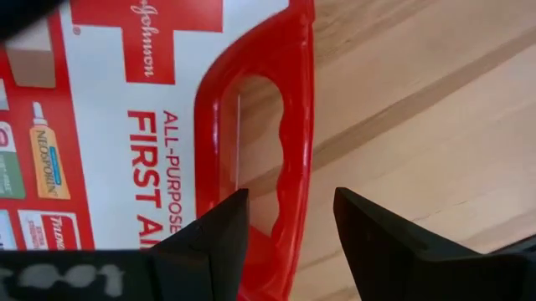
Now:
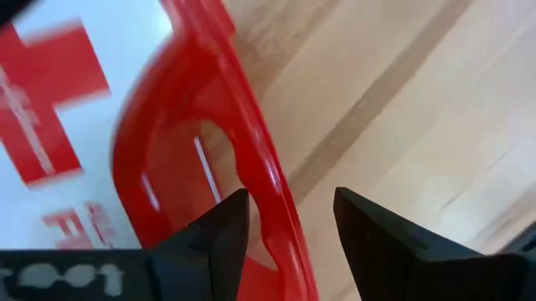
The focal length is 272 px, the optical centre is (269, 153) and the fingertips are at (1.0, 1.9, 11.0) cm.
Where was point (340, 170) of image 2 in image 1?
[347, 162]
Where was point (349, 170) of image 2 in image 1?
[355, 163]
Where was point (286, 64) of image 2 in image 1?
[333, 61]
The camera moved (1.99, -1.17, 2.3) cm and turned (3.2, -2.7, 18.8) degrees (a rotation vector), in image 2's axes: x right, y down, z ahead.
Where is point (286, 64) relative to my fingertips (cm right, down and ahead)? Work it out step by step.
Same point in image 1: (333, 61)
Lens distortion: small
Without the rotation = (333, 61) rotated by (-3.2, 2.7, -18.8) degrees = (315, 59)
Disparity in x = 315 - 286 = 29 px
Pixels from centre = 315 - 269 = 46 px
Depth = (focal length * move right - pixels from centre * move ahead) / disparity = (272 * 1.99 - 46 * 2.3) / 29 = (541.28 - 105.8) / 29 = 435.48 / 29 = 15.0 cm
Right of the camera = (x - centre x) * depth / focal length = (286 - 269) * 15.0 / 272 = 0.9 cm
Down from the camera = (y - centre y) * depth / focal length = (64 - 153) * 15.0 / 272 = -4.9 cm
From the fingertips = (right, down, depth) - fingertips = (0.9, -4.9, 15.0) - (1.0, 1.9, 11.0) = (-0.1, -6.8, 4.0) cm
Would the fingertips close on that exact spot? no
